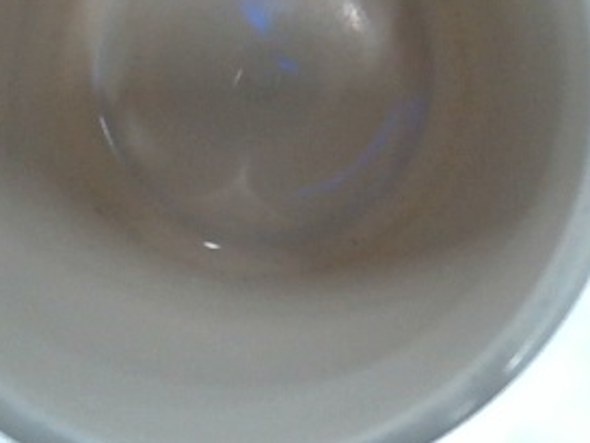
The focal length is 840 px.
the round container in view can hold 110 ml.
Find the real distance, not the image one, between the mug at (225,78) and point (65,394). 9 centimetres.
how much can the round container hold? 110 ml
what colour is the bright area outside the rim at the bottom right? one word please white
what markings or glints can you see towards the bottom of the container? there are bluish-purple streaks and a few small white glints.
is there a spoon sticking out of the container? no, there isn't
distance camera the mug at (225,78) 18 centimetres.
